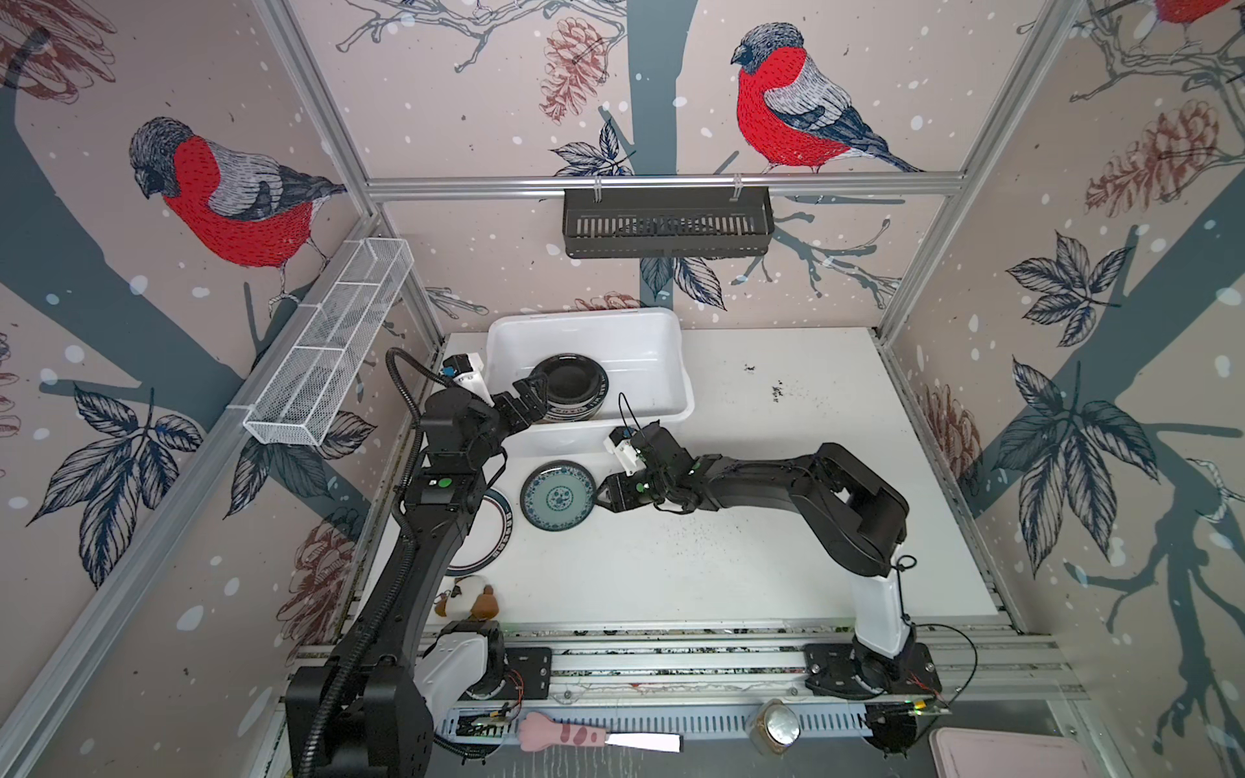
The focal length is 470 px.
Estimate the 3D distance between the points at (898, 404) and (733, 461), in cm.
63.7
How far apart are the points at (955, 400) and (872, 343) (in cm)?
27.2
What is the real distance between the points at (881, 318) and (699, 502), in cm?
86.0
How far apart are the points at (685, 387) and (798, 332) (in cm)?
47.8
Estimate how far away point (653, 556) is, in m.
0.87
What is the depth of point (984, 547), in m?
0.93
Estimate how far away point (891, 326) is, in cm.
124.6
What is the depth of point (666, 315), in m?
1.09
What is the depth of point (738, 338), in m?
1.26
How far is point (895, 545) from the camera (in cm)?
55.4
